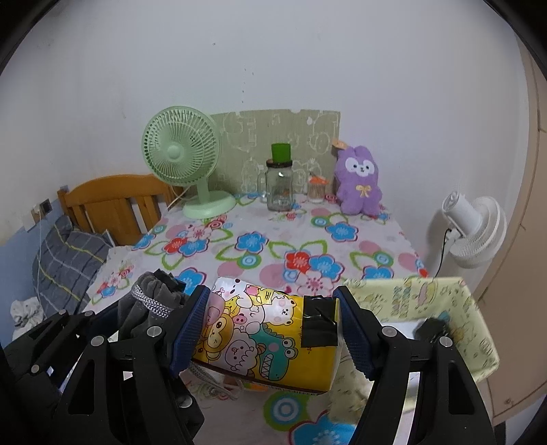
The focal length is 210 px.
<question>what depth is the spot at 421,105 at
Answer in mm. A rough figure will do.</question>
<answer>467 mm</answer>
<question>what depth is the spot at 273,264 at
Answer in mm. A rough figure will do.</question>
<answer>408 mm</answer>
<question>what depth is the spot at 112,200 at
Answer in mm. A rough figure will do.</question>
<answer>754 mm</answer>
